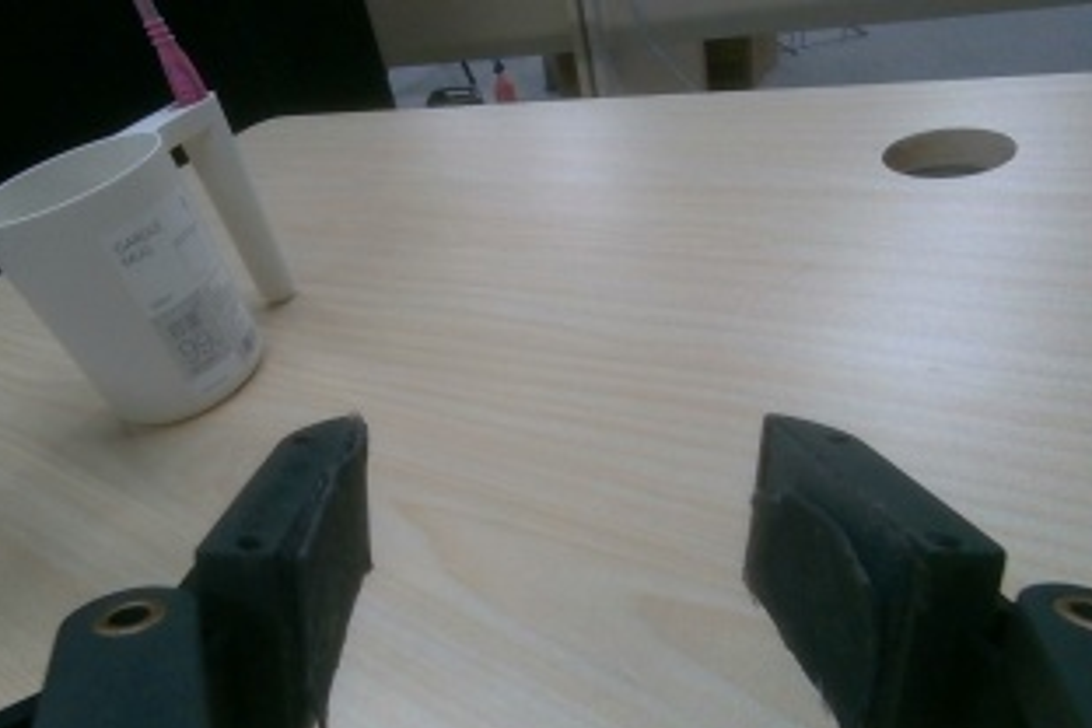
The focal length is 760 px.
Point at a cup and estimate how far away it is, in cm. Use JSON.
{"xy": [89, 229], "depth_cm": 25.6}
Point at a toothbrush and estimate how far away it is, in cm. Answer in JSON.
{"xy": [187, 85], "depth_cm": 31.4}
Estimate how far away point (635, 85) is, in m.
1.628
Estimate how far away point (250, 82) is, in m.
1.047
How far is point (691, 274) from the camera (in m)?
0.300
